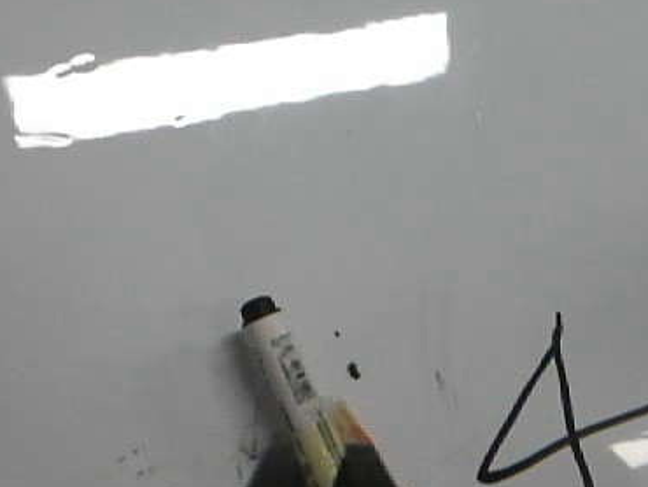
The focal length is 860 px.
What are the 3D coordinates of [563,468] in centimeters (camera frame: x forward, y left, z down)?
(35.6, -9.9, 9.3)

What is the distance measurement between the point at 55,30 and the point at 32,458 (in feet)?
0.54

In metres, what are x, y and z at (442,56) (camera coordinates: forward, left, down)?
(0.387, -0.053, -0.083)

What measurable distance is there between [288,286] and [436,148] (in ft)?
0.30

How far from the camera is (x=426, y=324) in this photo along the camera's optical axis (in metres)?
0.36

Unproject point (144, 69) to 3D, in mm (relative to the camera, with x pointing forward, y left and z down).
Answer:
(349, 72, -70)

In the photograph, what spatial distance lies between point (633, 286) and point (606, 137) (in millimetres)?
70

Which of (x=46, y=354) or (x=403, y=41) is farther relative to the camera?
(x=403, y=41)

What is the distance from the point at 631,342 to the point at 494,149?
10.3cm

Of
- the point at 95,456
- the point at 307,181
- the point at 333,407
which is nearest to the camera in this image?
the point at 95,456

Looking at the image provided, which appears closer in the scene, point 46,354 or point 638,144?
point 46,354

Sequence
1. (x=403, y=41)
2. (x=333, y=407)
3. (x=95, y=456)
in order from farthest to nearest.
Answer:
(x=403, y=41) → (x=333, y=407) → (x=95, y=456)

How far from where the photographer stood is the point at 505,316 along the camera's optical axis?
366 mm

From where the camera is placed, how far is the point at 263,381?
333 millimetres

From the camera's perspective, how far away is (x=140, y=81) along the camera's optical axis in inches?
13.68

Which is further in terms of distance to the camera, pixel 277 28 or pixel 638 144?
pixel 638 144

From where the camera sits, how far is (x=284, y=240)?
349 millimetres

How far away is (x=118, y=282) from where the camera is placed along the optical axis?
1.072ft

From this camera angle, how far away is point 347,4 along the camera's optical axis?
1.247ft

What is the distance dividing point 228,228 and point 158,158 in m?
0.04

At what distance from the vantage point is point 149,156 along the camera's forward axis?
0.34 metres

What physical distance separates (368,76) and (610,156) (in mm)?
119

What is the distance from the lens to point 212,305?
1.097ft
